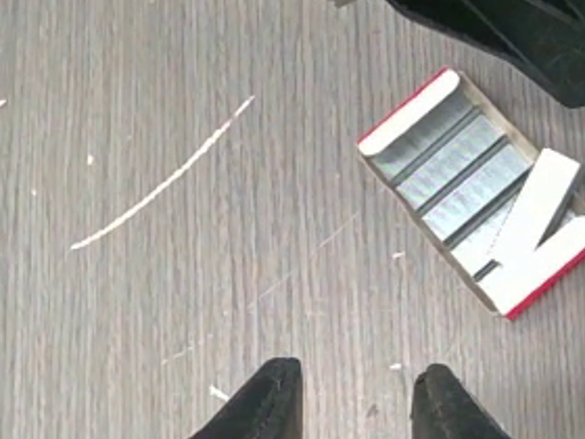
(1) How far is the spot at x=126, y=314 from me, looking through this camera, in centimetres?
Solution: The spot at x=126, y=314 is at a depth of 30.3 cm.
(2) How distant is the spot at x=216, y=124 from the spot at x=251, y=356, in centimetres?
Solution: The distance of the spot at x=251, y=356 from the spot at x=216, y=124 is about 7.9 cm.
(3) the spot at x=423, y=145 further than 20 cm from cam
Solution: Yes.
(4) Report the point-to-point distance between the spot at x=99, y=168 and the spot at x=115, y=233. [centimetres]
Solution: Measured in 3D, the distance from the spot at x=99, y=168 to the spot at x=115, y=233 is 2.4 cm.
